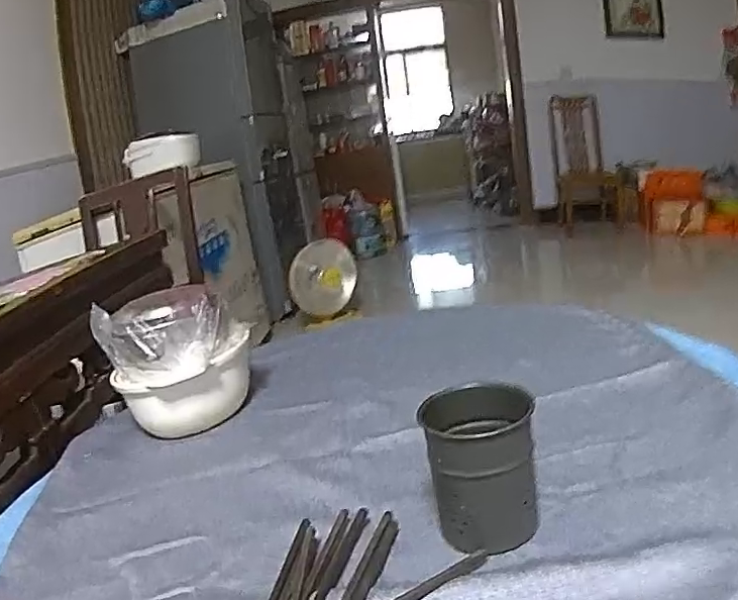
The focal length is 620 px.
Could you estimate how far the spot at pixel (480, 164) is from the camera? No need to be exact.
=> Around 488 centimetres
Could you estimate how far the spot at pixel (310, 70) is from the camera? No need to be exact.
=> Around 449 centimetres
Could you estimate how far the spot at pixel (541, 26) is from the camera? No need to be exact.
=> Around 417 centimetres
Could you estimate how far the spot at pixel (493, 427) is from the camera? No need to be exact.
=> Around 41 centimetres
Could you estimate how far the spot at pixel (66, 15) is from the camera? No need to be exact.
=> Around 239 centimetres
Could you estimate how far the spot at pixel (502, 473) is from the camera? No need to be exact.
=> Around 38 centimetres
